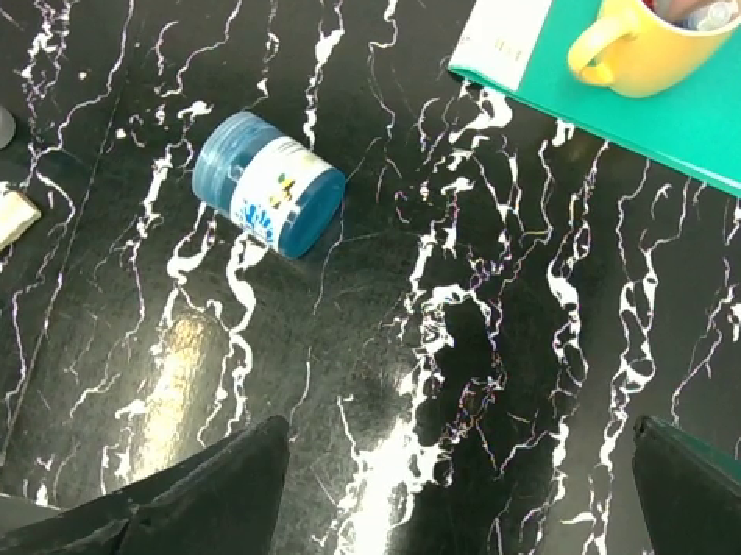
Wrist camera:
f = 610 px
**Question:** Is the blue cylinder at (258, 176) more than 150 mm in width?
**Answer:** Nope.

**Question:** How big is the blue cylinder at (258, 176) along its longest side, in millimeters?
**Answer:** 88 mm.

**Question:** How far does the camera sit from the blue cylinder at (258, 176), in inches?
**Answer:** 14.1 in.

